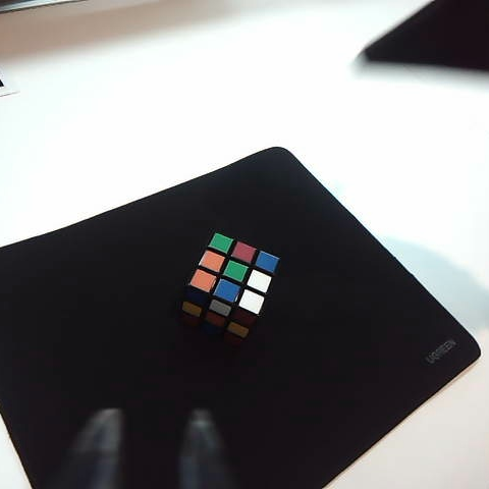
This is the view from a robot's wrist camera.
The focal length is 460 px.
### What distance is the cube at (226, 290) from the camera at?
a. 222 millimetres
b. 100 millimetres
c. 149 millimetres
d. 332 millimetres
d.

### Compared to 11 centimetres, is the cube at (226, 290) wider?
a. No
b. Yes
a.

